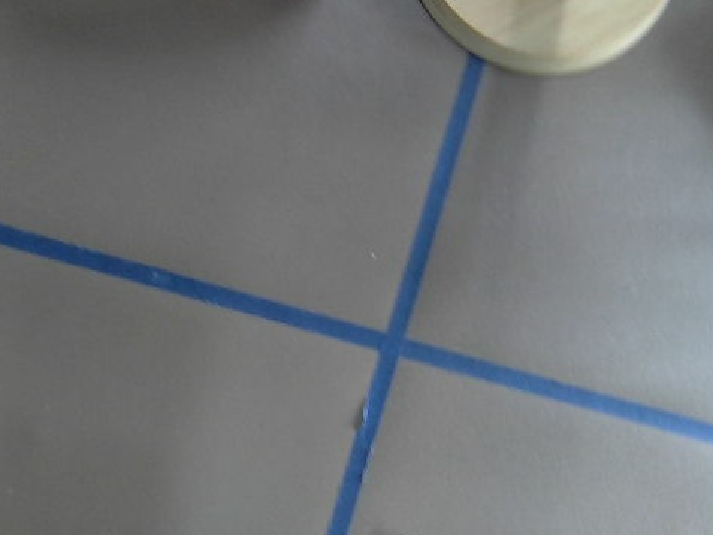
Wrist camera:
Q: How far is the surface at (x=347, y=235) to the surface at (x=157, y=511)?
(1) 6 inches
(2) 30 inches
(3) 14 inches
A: 1
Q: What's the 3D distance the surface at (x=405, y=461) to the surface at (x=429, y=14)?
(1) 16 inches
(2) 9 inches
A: 2
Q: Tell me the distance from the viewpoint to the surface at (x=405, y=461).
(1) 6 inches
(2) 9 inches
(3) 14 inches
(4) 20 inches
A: 3
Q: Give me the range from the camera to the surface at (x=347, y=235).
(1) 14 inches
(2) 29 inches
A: 1
